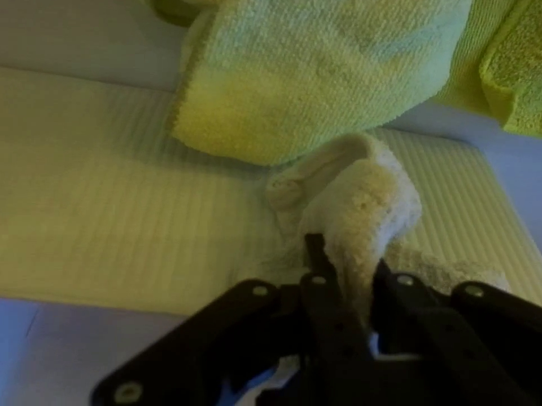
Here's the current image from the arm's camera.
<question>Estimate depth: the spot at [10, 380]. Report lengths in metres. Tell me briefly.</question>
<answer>The spot at [10, 380] lies at roughly 0.385 m from the camera.</answer>
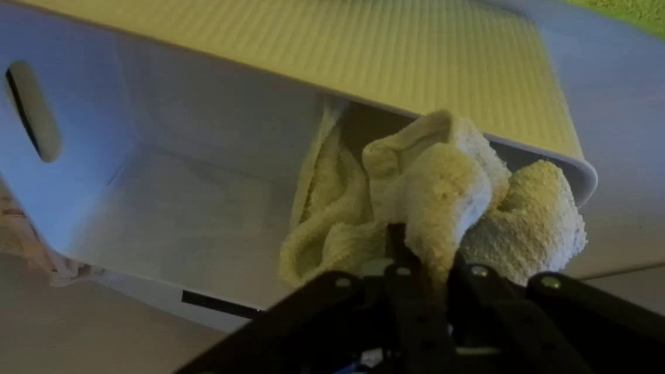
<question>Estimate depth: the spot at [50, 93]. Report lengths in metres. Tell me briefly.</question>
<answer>The spot at [50, 93] lies at roughly 0.368 m from the camera.</answer>
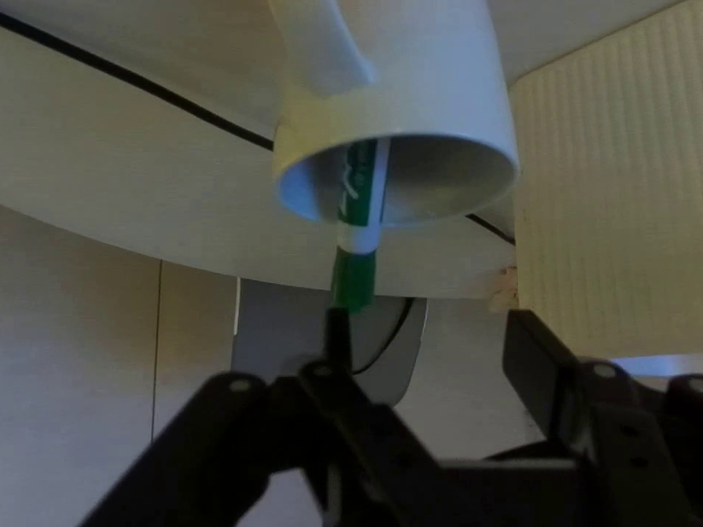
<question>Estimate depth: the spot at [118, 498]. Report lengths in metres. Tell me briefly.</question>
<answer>The spot at [118, 498] lies at roughly 0.084 m from the camera.</answer>
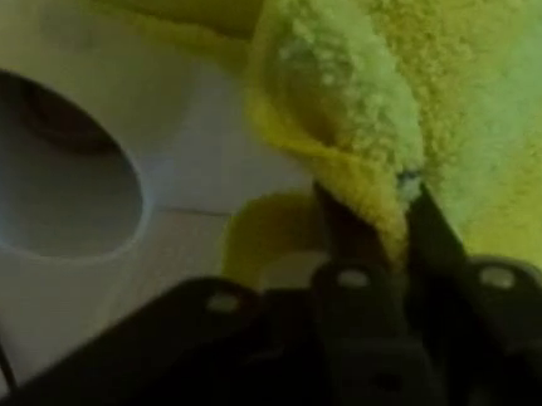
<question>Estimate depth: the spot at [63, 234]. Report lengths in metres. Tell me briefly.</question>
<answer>The spot at [63, 234] lies at roughly 0.287 m from the camera.</answer>
